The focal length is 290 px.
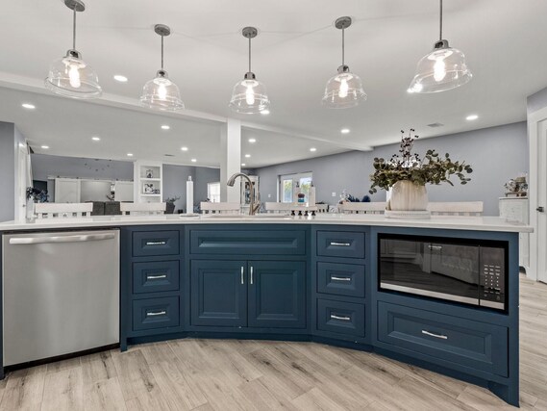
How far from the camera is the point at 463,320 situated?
1.57m

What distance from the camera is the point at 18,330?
156 centimetres

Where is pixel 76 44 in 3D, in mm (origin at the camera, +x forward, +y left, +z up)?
(2493, 1782, 1449)

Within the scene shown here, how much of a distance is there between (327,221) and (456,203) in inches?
53.6

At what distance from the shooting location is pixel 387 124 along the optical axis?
5392 mm

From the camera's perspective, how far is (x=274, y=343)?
2.05 metres

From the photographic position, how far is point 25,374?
157cm

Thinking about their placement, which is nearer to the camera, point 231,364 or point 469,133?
point 231,364

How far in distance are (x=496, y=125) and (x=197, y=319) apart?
6.30 meters

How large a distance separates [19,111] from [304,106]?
14.4 feet

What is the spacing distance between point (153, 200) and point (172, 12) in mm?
8497

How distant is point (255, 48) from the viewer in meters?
2.67

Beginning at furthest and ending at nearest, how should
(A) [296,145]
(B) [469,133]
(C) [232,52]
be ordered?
(A) [296,145] → (B) [469,133] → (C) [232,52]

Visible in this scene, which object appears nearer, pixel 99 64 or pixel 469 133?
pixel 99 64

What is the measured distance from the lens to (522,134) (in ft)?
17.2

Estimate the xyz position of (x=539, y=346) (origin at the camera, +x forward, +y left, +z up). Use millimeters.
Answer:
(2080, -1853, -980)

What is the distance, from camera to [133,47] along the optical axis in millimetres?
2584

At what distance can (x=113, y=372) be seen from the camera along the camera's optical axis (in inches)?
64.0

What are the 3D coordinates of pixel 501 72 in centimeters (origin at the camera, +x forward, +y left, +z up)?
(328, -251, 147)

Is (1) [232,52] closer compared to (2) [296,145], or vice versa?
(1) [232,52]

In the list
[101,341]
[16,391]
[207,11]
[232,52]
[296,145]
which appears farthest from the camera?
[296,145]

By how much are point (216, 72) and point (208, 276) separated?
2.30m

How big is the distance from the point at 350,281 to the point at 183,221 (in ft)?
4.00
